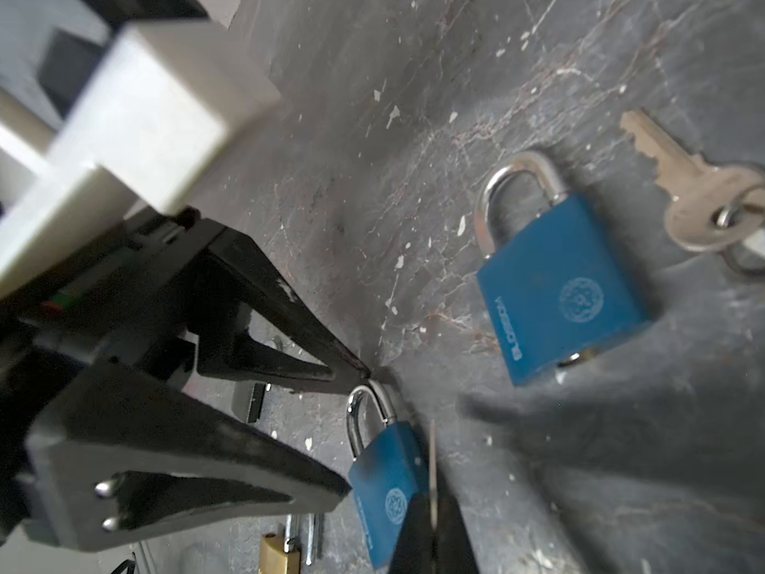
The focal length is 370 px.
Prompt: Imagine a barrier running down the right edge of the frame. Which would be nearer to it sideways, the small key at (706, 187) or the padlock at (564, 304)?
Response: The small key

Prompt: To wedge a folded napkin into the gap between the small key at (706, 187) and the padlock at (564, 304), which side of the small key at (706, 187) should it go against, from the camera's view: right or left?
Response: Left

